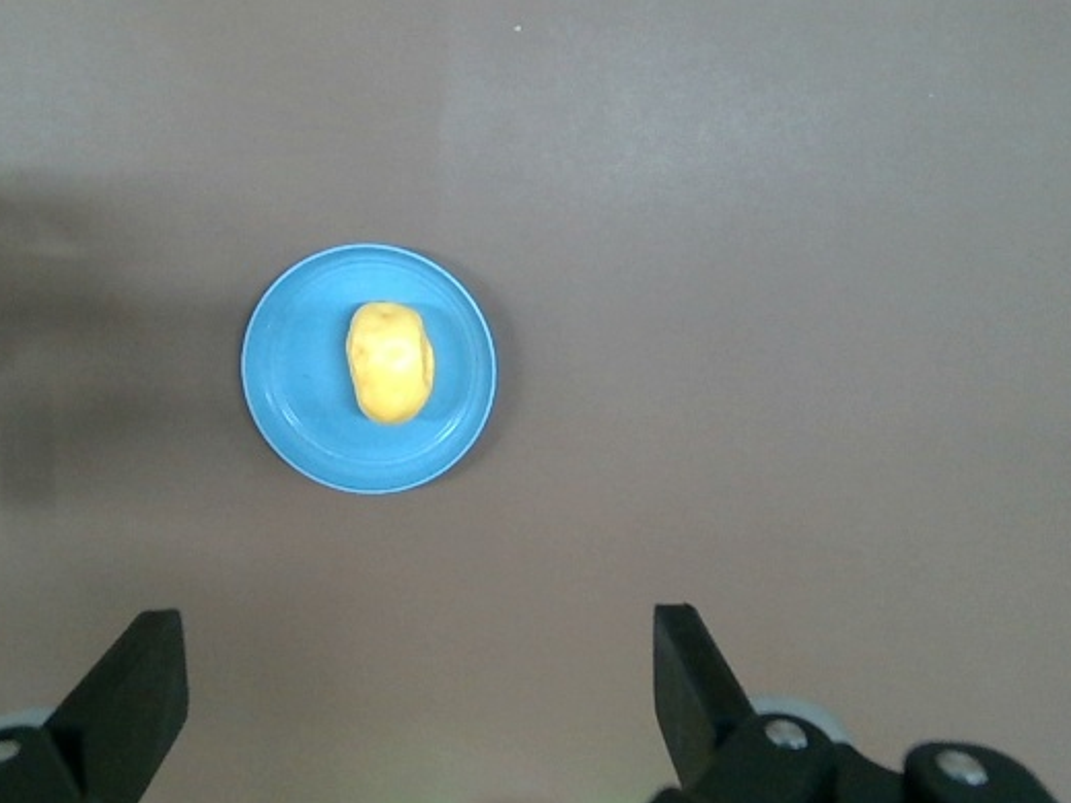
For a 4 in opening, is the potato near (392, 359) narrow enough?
yes
